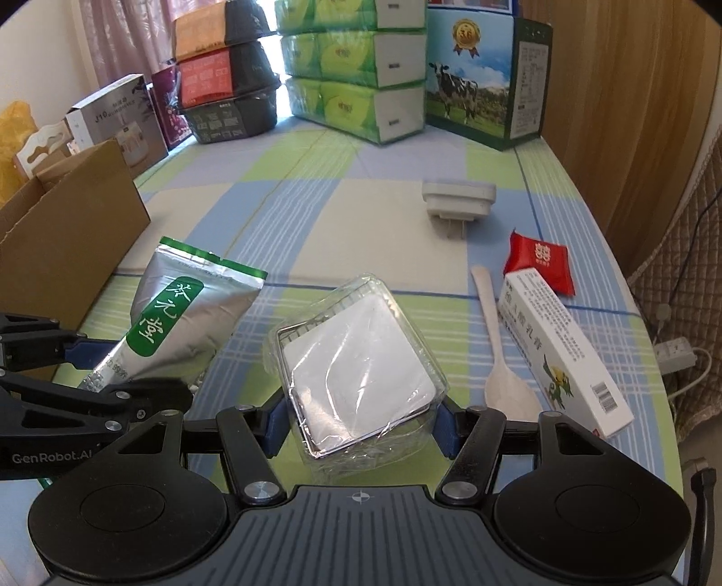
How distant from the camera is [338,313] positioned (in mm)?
139

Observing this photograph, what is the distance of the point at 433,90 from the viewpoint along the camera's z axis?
425 mm

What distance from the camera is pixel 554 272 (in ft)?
0.769

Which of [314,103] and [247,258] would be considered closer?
[247,258]

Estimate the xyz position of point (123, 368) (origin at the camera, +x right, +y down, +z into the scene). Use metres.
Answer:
(-0.115, 0.027, 0.134)

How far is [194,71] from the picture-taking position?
0.403m

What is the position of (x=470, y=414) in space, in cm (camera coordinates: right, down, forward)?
(3.4, 3.2, 9.7)

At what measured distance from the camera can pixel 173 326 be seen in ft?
0.520

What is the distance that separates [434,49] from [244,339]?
0.463 meters

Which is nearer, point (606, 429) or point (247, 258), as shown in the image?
point (606, 429)

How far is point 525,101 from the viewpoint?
14.27 inches

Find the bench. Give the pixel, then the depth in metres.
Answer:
(325,217), 0.329 metres

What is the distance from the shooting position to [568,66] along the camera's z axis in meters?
0.392

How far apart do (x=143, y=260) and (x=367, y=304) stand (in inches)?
12.21

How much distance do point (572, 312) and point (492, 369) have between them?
9.2 cm

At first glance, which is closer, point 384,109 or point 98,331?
point 98,331

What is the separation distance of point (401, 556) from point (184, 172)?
1.866ft

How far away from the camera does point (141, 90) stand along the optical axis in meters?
0.400
